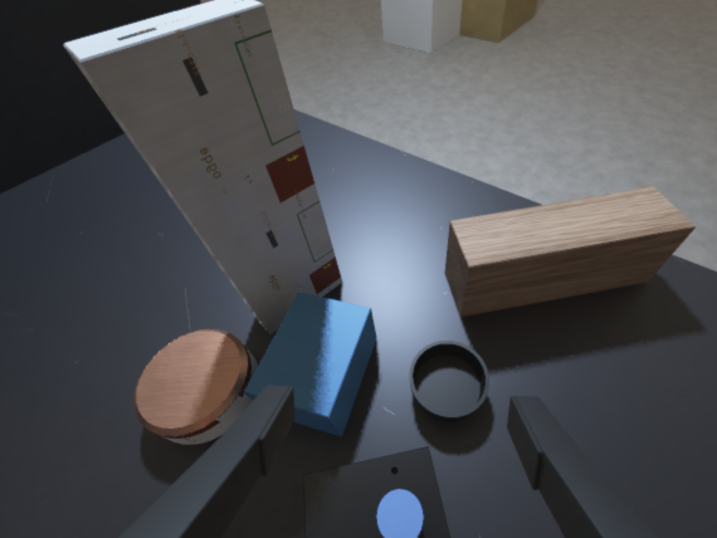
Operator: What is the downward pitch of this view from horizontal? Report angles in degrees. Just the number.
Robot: 50
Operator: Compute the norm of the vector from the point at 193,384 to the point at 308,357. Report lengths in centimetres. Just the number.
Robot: 9.3
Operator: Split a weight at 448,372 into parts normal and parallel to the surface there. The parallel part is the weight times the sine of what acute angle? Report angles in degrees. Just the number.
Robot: 0
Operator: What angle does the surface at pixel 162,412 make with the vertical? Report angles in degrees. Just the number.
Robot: 90
